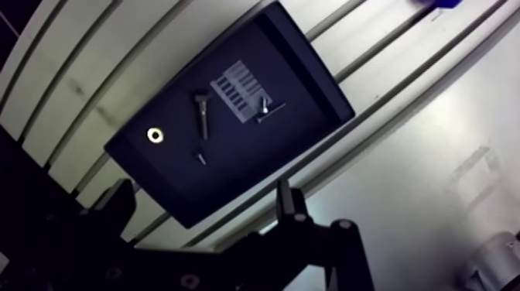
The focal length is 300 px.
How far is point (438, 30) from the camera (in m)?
0.252
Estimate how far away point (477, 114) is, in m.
0.285
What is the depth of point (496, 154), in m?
0.310
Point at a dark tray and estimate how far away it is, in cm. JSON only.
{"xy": [261, 63], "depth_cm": 25.9}
